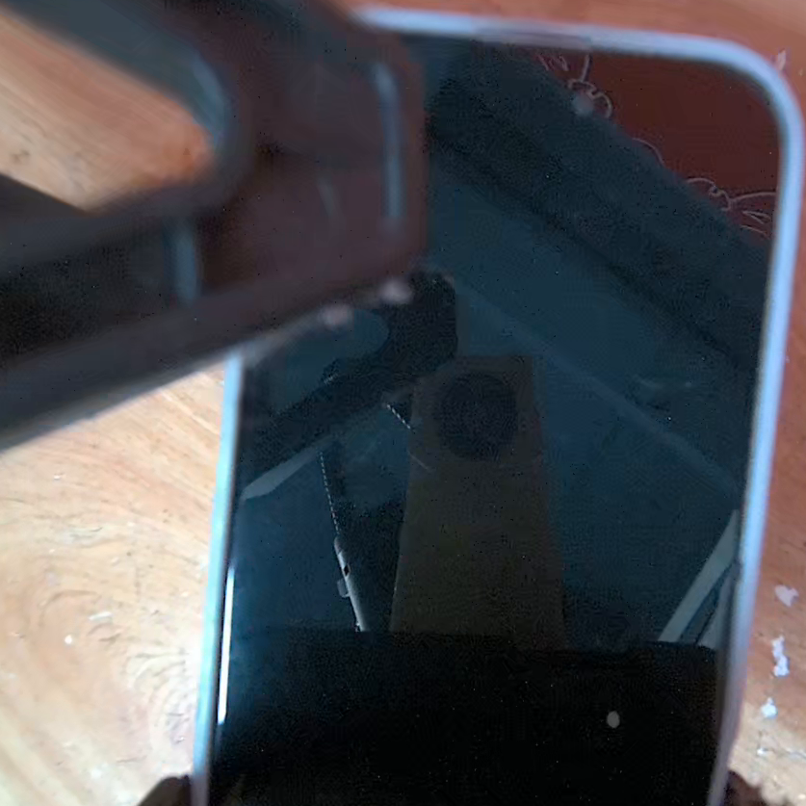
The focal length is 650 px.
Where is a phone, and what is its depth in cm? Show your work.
Position in the image: (428, 654)
Endpoints: (215, 511), (756, 568)
Size in the image = √((756 - 215)² + (568 - 511)²) = 544 px
True size ≈ 7.5 cm
Depth = focal length × true size / size in the image = 650 × 7.5 / 544 = 9.0 cm
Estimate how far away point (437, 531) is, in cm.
9.0
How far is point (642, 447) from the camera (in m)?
0.09
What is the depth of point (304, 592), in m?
0.09
